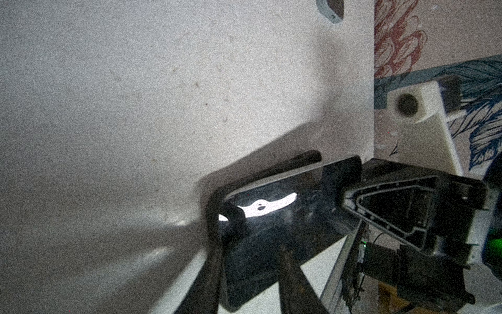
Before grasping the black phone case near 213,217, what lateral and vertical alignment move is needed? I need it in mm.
19 mm to the left, then 15 mm up.
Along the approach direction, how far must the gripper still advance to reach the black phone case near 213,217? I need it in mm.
10 mm.
